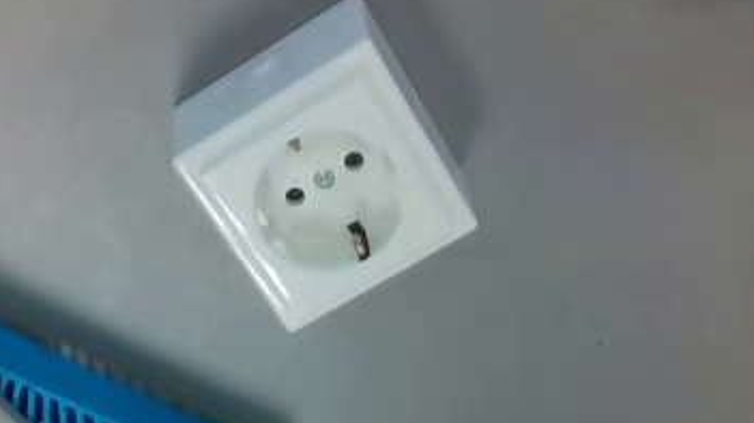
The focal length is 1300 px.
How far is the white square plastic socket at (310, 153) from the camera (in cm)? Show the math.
Physical size ≈ 7.1 cm
Endpoints: (254, 59), (385, 278)
Apparent size = √((385 - 254)² + (278 - 59)²) = 255 px
Distance = focal length · physical size / apparent size = 1300 · 7.1 / 255 = 36.2 cm
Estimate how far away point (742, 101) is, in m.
0.386
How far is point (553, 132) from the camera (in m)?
0.388
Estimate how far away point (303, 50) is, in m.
0.350
